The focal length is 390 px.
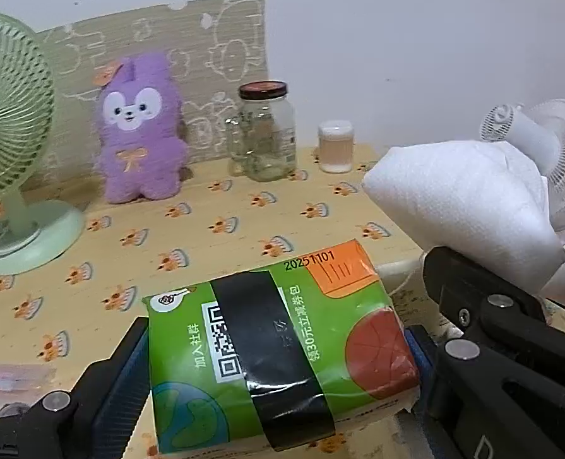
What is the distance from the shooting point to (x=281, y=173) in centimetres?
59.2

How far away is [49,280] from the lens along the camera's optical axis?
40.8 cm

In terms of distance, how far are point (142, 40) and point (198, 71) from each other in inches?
4.29

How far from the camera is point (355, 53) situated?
0.640 m

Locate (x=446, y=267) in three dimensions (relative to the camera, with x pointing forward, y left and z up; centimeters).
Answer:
(11.5, -5.2, -1.2)

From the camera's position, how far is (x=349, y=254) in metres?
0.119

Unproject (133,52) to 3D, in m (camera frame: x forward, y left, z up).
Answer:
(0.548, 0.240, 0.284)

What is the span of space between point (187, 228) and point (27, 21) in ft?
1.456

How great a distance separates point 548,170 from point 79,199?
85.9 cm

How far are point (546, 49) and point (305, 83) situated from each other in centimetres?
64.0

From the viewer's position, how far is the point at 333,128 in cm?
57.7

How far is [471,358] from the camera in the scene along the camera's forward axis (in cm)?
6.6

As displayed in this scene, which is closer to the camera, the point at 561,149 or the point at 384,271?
the point at 384,271

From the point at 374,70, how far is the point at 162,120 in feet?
1.291

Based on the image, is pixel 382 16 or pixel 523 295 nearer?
pixel 523 295

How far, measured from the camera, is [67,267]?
0.430 m

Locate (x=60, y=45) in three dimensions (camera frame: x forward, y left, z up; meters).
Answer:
(0.504, 0.359, 0.296)

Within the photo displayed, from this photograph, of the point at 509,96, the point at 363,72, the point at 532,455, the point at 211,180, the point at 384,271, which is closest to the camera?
the point at 532,455

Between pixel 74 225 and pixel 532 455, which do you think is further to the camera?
pixel 74 225

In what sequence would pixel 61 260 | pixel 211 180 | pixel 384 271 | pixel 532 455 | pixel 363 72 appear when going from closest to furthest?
pixel 532 455, pixel 384 271, pixel 61 260, pixel 211 180, pixel 363 72

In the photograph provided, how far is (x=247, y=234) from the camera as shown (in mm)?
471

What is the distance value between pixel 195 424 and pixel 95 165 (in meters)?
0.638

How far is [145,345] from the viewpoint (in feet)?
0.329
